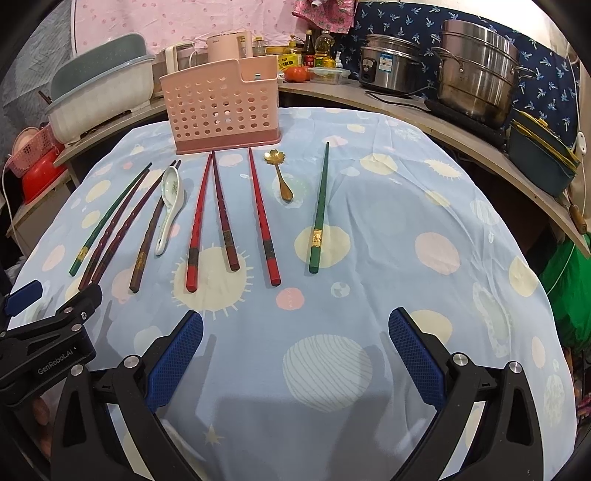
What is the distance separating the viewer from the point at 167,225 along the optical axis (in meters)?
0.200

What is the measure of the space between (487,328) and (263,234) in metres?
0.203

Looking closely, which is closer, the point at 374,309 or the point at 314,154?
the point at 374,309

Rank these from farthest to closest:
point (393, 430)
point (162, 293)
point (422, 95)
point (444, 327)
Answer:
point (422, 95) → point (162, 293) → point (444, 327) → point (393, 430)

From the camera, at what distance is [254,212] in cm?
21.8

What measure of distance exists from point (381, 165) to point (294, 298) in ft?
0.711

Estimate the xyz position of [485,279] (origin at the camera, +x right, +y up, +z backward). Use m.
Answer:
(0.172, -0.028, -0.156)

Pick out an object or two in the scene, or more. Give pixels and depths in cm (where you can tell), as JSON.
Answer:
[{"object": "small gold spoon", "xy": [282, 178], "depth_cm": 26.0}, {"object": "rice cooker", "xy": [388, 63], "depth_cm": 59.4}, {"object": "dark lidded container", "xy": [539, 155]}]

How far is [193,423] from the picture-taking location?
0.304ft

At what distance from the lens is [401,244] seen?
0.187 metres

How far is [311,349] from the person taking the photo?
12.9 centimetres

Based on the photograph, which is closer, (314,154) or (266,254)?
(266,254)

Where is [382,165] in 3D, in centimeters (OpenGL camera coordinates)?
(11.3, 11.0, -27.5)

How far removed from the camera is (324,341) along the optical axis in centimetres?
13.2

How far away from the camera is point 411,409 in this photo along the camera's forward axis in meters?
0.097

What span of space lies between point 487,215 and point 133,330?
386 millimetres

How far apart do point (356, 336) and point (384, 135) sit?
35.7 centimetres

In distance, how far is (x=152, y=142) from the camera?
380mm
